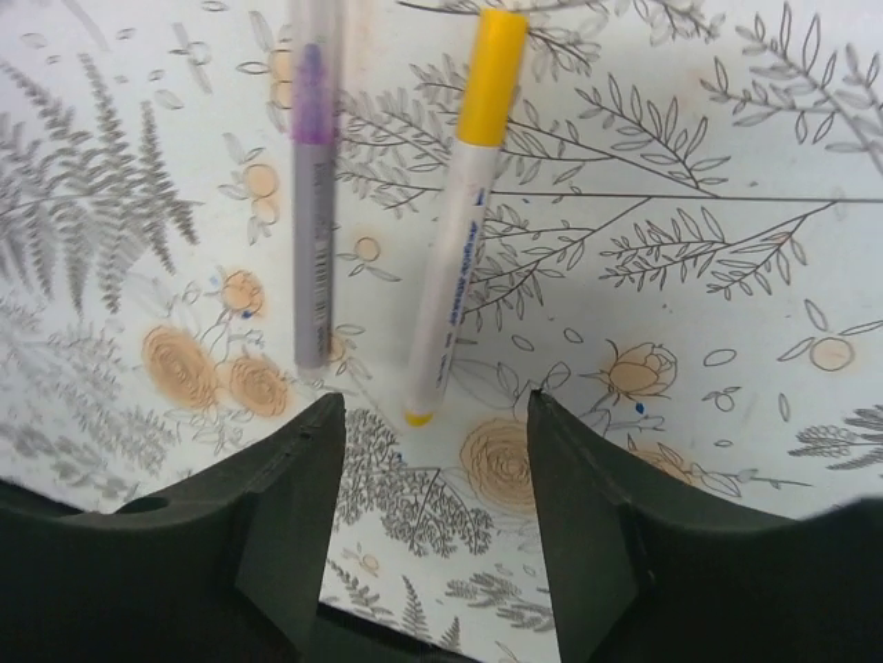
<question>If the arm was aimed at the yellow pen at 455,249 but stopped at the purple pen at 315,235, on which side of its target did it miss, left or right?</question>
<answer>Left.</answer>
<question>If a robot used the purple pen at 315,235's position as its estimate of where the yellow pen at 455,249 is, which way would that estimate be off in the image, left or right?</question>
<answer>Left.</answer>
